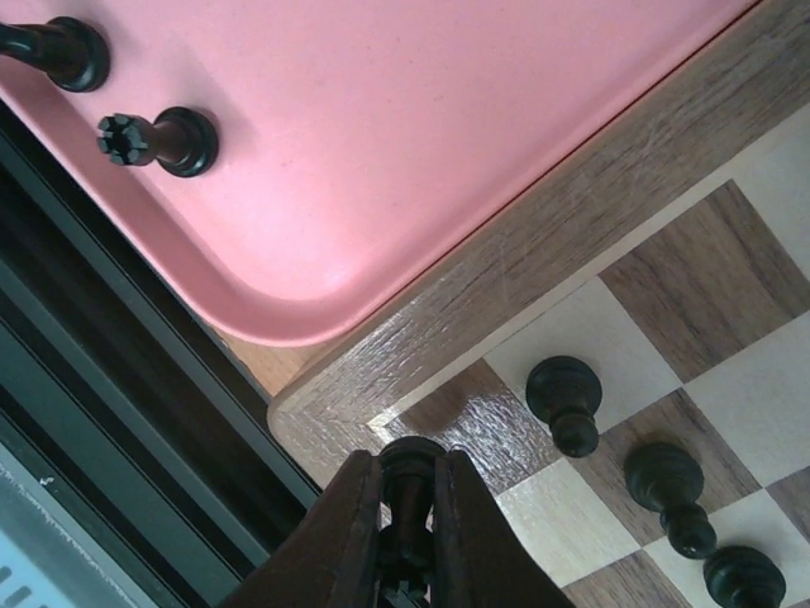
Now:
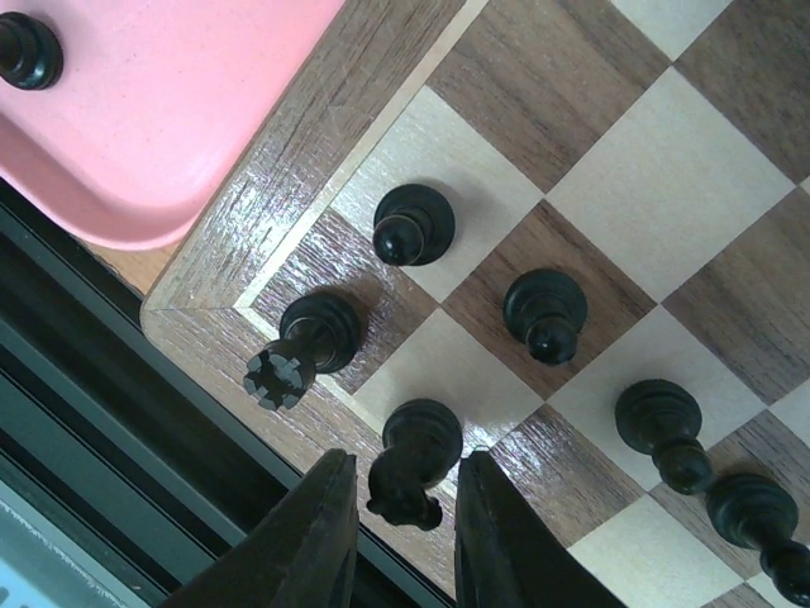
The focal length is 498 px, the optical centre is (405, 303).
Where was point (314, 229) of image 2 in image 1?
[463, 374]
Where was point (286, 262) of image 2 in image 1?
[428, 397]
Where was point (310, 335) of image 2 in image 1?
hidden
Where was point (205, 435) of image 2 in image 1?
[271, 490]
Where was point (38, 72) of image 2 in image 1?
[198, 164]
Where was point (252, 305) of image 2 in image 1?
[386, 426]
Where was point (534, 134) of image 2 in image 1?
[686, 335]
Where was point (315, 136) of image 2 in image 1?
[483, 297]
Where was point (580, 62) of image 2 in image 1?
[741, 285]
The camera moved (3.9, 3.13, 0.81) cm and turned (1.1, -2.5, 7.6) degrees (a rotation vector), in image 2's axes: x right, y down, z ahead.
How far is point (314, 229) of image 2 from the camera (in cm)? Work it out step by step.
Same point in image 1: (463, 374)
Lens distortion: small
Corrected for the turn = (463, 374) rotated by (-1.1, 2.5, -7.6) degrees = (495, 374)
Parallax in x = 495 - 314 = 181 px
Pixels from centre = 495 - 405 = 90 px
Depth = (focal length * move right - pixels from centre * move ahead) / parallax = (498 * 3.9 - 90 * 0.81) / 181 = (1942.2 - 72.9) / 181 = 1869.3 / 181 = 10.3 cm
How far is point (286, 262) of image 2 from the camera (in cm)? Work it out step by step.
Same point in image 1: (428, 397)
Lens distortion: small
Corrected for the turn = (428, 397) rotated by (-1.1, 2.5, -7.6) degrees = (463, 402)
Parallax in x = 463 - 286 = 177 px
Pixels from centre = 463 - 405 = 58 px
Depth = (focal length * move right - pixels from centre * move ahead) / parallax = (498 * 3.9 - 58 * 0.81) / 177 = (1942.2 - 46.98) / 177 = 1895.22 / 177 = 10.7 cm
